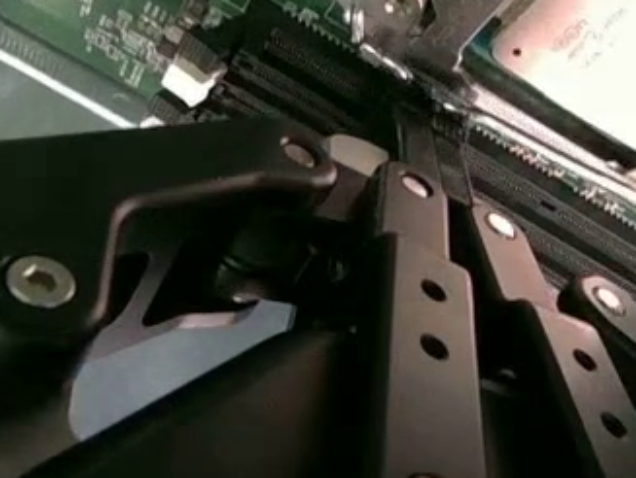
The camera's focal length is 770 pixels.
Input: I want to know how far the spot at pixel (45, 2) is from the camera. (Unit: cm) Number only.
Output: 17
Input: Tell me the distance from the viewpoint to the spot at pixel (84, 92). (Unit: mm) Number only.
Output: 176
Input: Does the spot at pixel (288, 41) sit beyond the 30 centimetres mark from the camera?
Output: Nope.
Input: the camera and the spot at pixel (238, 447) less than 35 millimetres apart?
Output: Nope.
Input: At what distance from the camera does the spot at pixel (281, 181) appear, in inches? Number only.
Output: 4
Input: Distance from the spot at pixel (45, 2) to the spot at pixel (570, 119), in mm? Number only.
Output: 113
